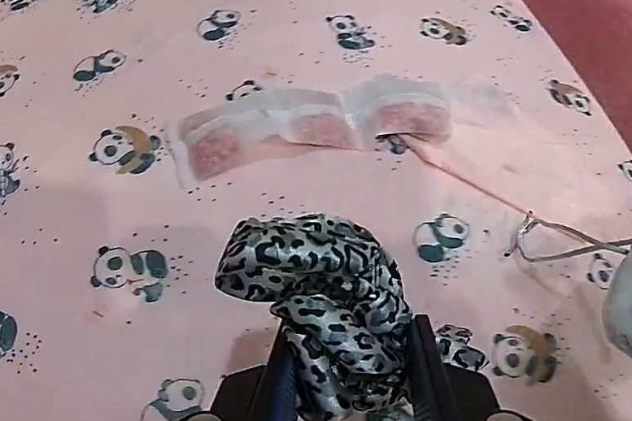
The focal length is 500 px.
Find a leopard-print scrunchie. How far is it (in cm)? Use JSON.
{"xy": [323, 289], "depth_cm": 10.5}
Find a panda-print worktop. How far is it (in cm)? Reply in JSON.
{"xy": [20, 127], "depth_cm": 22.2}
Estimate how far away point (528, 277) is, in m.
0.24
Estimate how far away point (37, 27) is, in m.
0.26
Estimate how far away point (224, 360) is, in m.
0.19
